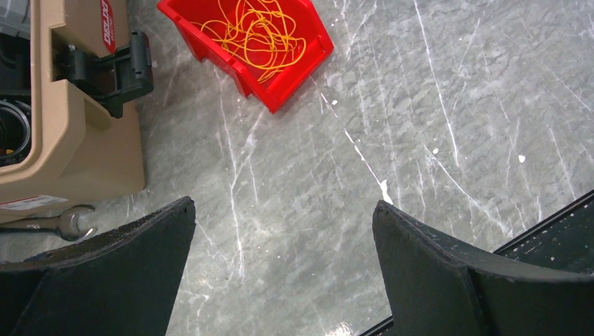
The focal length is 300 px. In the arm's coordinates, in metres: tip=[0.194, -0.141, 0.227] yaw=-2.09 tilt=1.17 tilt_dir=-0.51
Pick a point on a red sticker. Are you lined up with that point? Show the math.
Red sticker: pixel (108, 29)
Spot straight below the gripper: (293, 236)
Gap right in the image ≈ -0.223 m
Gap up in the image ≈ 0.232 m
Image right, in the arm's axes = (cos(yaw), sin(yaw)) = (cos(-2.09), sin(-2.09)) = (-0.496, -0.868)
Image up, in the arm's axes = (-sin(yaw), cos(yaw)) = (0.868, -0.496)
Move = gap right × image right + gap up × image up = -0.223 × (-0.496, -0.868) + 0.232 × (0.868, -0.496) = (0.312, 0.078) m
Goal = tip + move = (0.194, -0.141) + (0.312, 0.078) = (0.506, -0.063) m
Distance to move = √(0.312² + 0.078²) = 0.322 m
Lined up (within 0.02 m)? 0.322 ≥ 0.02, so no
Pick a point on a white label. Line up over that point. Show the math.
White label: pixel (36, 202)
Spot straight below the gripper: (293, 236)
Gap right in the image ≈ -0.271 m
Gap up in the image ≈ 0.026 m
Image right, in the arm's axes = (cos(yaw), sin(yaw)) = (cos(-2.09), sin(-2.09)) = (-0.496, -0.868)
Image up, in the arm's axes = (-sin(yaw), cos(yaw)) = (0.868, -0.496)
Move = gap right × image right + gap up × image up = -0.271 × (-0.496, -0.868) + 0.026 × (0.868, -0.496) = (0.157, 0.222) m
Goal = tip + move = (0.194, -0.141) + (0.157, 0.222) = (0.351, 0.081) m
Distance to move = √(0.157² + 0.222²) = 0.272 m
Already lined up (within 0.02 m)? 0.272 ≥ 0.02, so no
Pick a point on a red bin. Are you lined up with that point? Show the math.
Red bin: pixel (188, 13)
Spot straight below the gripper: (293, 236)
Gap right in the image ≈ -0.137 m
Gap up in the image ≈ 0.273 m
Image right, in the arm's axes = (cos(yaw), sin(yaw)) = (cos(-2.09), sin(-2.09)) = (-0.496, -0.868)
Image up, in the arm's axes = (-sin(yaw), cos(yaw)) = (0.868, -0.496)
Move = gap right × image right + gap up × image up = -0.137 × (-0.496, -0.868) + 0.273 × (0.868, -0.496) = (0.305, -0.016) m
Goal = tip + move = (0.194, -0.141) + (0.305, -0.016) = (0.499, -0.157) m
Distance to move = √(0.305² + (-0.016)²) = 0.305 m
Lined up (within 0.02 m)? 0.305 ≥ 0.02, so no
